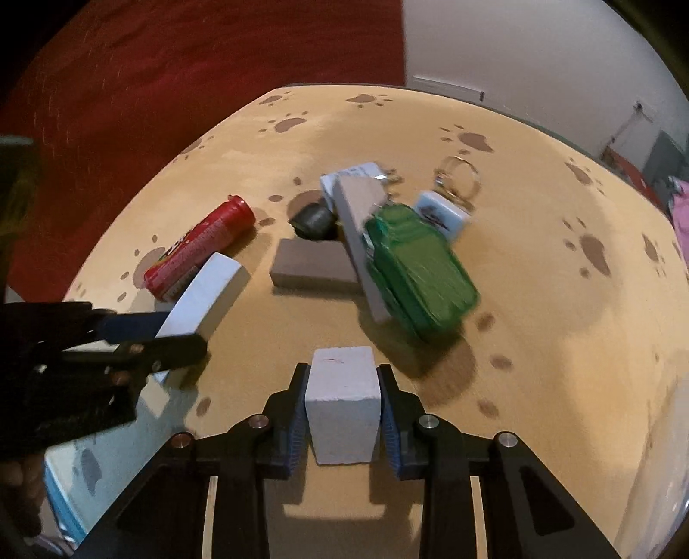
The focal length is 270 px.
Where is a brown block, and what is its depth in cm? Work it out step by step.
Location: (302, 265)
Endpoints: (315, 289), (318, 241)
Size in the image = √((318 - 315)² + (289 - 241)²) = 48 px
True size ≈ 3.1 cm
Depth = focal length × true size / size in the image = 270 × 3.1 / 48 = 17.4 cm
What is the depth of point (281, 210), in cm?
20.5
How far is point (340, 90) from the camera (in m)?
0.34
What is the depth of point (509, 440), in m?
0.06
